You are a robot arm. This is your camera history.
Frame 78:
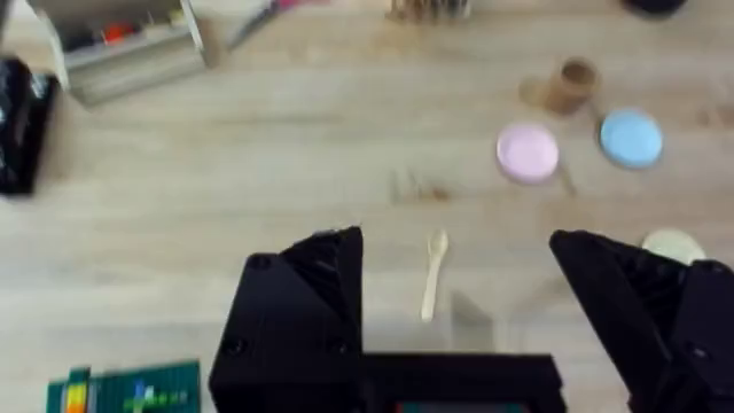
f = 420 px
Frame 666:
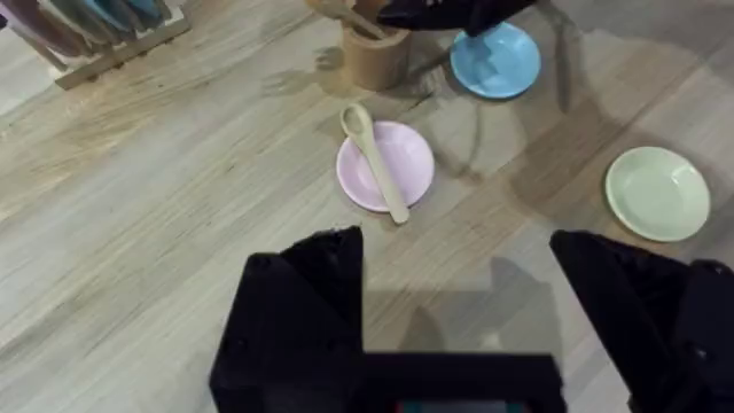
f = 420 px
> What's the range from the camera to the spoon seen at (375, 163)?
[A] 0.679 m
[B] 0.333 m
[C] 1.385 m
B
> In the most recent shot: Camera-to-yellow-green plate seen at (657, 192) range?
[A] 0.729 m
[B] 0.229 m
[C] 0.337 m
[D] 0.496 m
C
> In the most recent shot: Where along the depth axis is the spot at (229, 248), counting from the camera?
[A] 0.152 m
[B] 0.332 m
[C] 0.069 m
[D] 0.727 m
B
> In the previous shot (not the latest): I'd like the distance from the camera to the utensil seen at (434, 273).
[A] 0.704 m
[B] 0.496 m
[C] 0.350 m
B
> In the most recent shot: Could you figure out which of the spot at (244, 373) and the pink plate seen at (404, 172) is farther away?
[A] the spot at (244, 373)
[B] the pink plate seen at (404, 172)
B
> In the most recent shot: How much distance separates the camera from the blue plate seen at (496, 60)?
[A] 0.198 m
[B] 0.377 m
B
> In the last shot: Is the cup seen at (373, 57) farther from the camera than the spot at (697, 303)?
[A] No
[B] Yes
B
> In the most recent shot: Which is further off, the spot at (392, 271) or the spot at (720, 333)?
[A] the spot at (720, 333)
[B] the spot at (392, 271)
B
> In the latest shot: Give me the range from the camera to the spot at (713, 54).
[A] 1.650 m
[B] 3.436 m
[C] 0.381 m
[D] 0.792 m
C
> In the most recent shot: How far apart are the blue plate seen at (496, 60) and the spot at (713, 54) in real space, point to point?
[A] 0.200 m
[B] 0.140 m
A
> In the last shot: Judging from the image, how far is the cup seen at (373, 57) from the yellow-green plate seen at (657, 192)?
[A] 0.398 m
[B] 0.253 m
B
